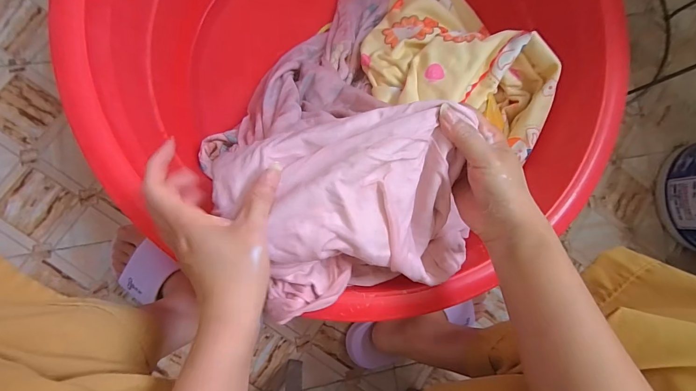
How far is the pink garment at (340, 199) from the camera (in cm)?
31.8
